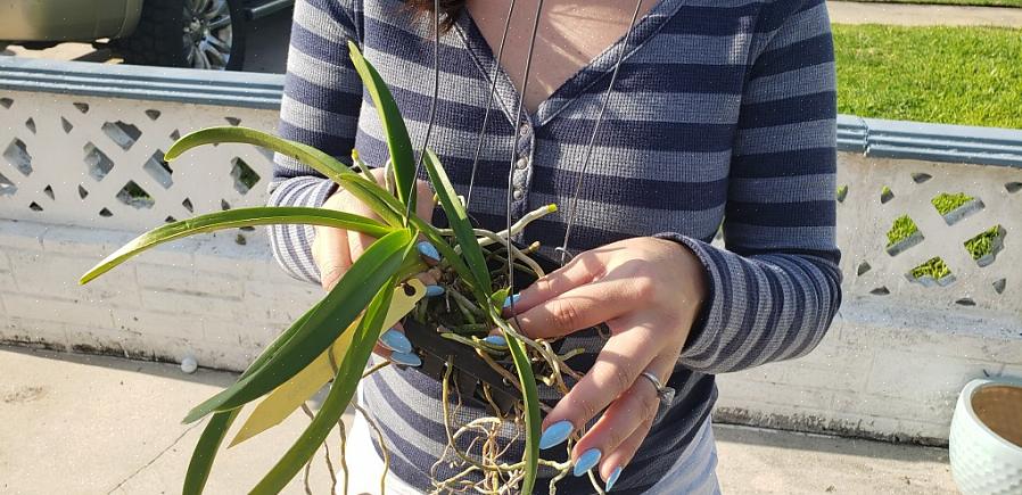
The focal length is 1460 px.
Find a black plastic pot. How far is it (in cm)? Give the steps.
Position in the image: (469, 359)
Edge pixels: (435, 379), (558, 267)
Apparent size = sqrt((558 - 435)**2 + (379 - 267)**2) = 166 px
Real size ~ 11.1 cm
Distance from the camera = focal length * real size / apparent size = 1460 * 11.1 / 166 = 97.6 cm
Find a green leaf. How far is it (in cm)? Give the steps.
Position in the image: (237, 222)
Edge pixels: (82, 277), (392, 229)
Apparent size = sqrt((392 - 82)**2 + (277 - 229)**2) = 314 px
Real size ~ 20.4 cm
Distance from the camera = focal length * real size / apparent size = 1460 * 20.4 / 314 = 94.9 cm
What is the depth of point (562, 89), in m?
1.107
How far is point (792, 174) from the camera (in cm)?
111.1
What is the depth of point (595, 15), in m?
1.128
